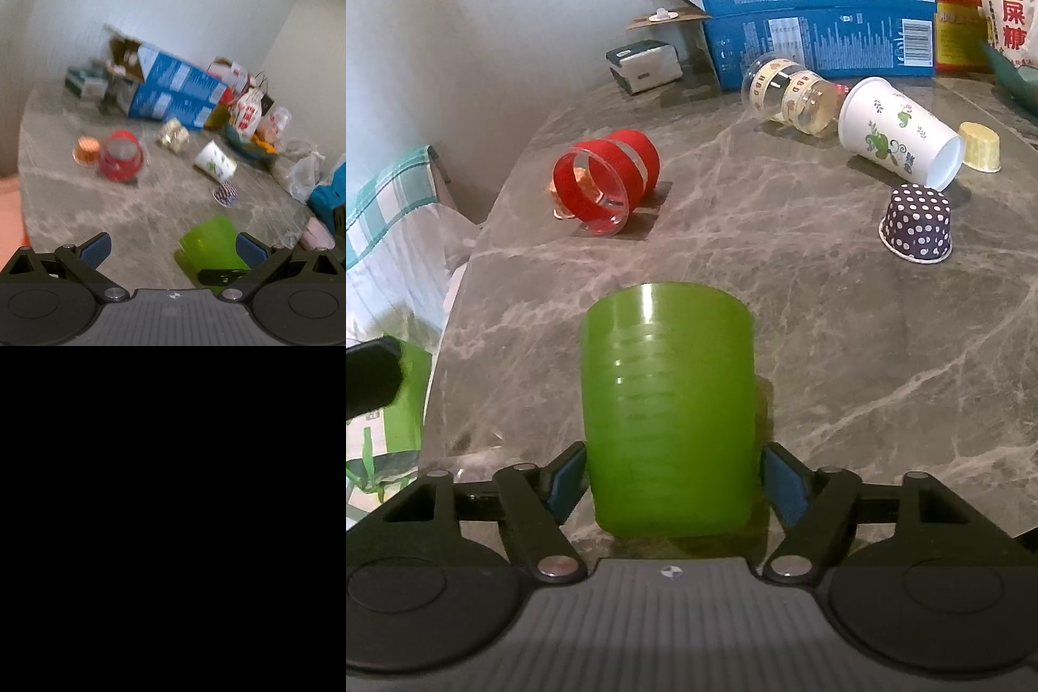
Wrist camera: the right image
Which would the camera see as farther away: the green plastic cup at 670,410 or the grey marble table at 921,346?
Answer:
The grey marble table.
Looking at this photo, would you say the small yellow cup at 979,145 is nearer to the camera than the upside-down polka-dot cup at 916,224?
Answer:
No.
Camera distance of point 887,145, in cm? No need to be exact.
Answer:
22 centimetres.
